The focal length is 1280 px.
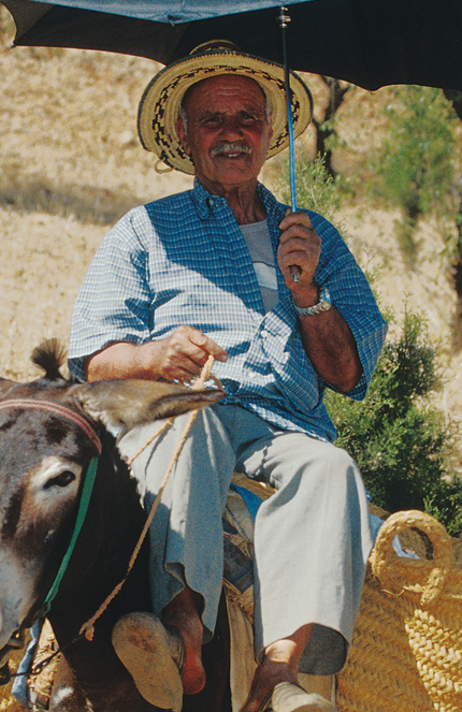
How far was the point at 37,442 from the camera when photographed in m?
3.11

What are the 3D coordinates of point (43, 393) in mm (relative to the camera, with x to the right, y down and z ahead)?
(-490, 99, 3352)

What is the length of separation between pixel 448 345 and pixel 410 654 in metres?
10.0

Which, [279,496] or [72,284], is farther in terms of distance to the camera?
[72,284]

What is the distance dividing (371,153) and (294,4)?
15.3m

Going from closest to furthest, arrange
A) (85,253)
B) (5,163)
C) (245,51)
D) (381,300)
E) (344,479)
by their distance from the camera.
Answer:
1. (344,479)
2. (245,51)
3. (381,300)
4. (85,253)
5. (5,163)

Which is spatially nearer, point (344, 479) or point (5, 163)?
point (344, 479)

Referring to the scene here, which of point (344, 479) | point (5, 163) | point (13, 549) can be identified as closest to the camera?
point (13, 549)

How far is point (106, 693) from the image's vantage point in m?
3.40

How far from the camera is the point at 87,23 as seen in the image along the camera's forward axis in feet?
15.9

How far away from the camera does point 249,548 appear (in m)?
3.85

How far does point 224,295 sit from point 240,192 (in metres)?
0.43

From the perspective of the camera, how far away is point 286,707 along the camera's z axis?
3.29 metres

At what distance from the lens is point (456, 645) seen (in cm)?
378

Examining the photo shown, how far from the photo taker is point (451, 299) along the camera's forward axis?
15.3 meters

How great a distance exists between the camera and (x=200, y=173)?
449 cm

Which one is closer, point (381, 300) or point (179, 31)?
point (179, 31)

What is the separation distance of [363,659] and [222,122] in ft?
6.06

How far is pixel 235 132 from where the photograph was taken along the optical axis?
173 inches

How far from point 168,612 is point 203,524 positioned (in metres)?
0.26

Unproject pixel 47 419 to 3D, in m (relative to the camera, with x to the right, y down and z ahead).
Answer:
(-0.46, 0.16, 3.18)

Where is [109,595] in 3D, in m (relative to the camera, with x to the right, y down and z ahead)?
(-0.32, 0.64, 3.36)

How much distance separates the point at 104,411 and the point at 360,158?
62.5ft
